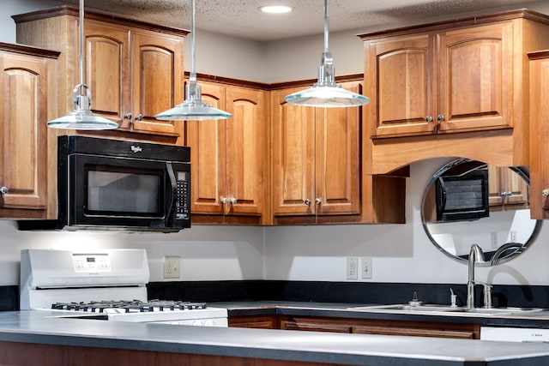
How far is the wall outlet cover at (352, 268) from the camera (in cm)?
570.3
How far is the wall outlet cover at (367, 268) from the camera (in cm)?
564.5
